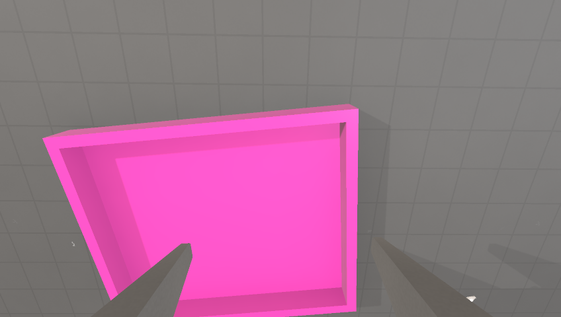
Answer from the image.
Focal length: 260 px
(1) What's the depth of the tray at pixel (224, 204) in this frame, in millimetres? Number only.
Solution: 159
(2) If you stretched a string from the tray at pixel (224, 204) straight to the spot at (255, 205), how long would it be, in millimetres? Number only.
Solution: 19
(3) How far off is the spot at (36, 88) from whoever took this picture, in millimetres? Number only.
Solution: 137
(4) How far apart, point to point, are the spot at (81, 67) and the spot at (36, 88), in millimetres? Number only.
Solution: 29
(5) Report the depth value at the spot at (229, 215). Answer in millimetres. Number only.
Solution: 162
(6) When you look at this picture and think about how far things are from the camera, which would you say is nearer, the spot at (81, 67) or the spot at (270, 255)?
Solution: spot at (81, 67)
(7) Estimate depth: the spot at (270, 58). Answer in millimetres. Number only.
Solution: 133
(8) Based on this photo, what's the distance between the spot at (455, 61) and the spot at (270, 58), in millimetres? Number only.
Solution: 97
